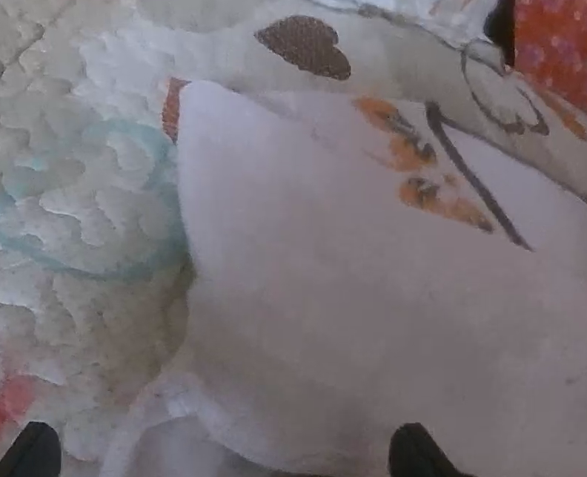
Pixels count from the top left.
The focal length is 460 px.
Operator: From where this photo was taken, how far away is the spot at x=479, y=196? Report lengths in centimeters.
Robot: 26.2 cm.
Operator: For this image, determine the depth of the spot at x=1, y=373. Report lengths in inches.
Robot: 4.8 in.
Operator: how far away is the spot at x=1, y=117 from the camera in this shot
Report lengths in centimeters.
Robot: 19.1 cm.
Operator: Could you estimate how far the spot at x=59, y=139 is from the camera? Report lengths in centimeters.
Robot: 19.6 cm.
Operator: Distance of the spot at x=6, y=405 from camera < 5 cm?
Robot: No.
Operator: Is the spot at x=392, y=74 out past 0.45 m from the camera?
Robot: No.
